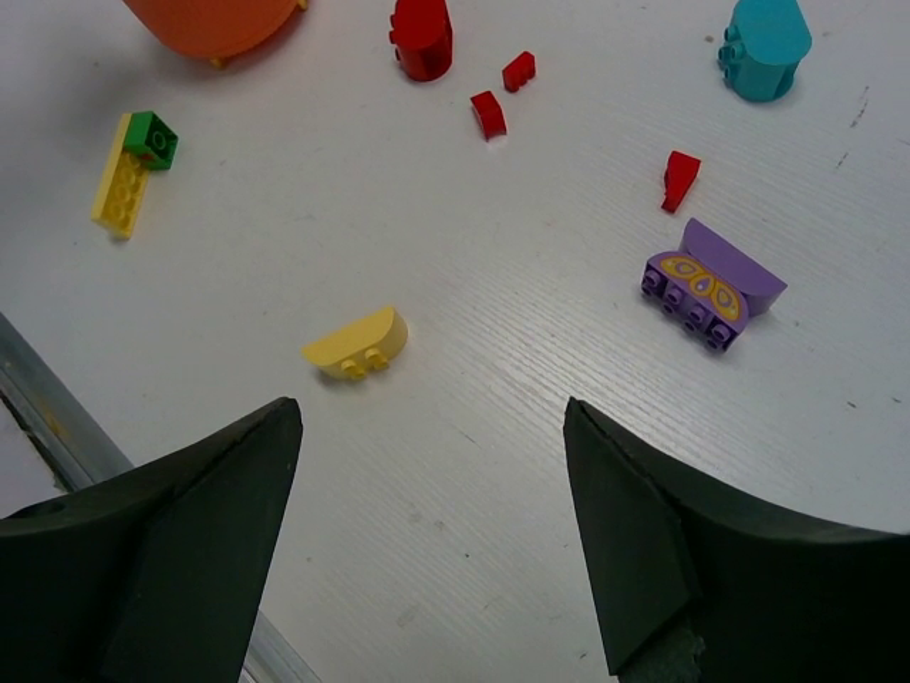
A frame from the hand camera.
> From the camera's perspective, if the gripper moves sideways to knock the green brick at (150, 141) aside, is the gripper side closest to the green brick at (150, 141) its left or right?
left
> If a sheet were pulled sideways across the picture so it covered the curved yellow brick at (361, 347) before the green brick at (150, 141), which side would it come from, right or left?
right
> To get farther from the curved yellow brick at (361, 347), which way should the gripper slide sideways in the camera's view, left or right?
right
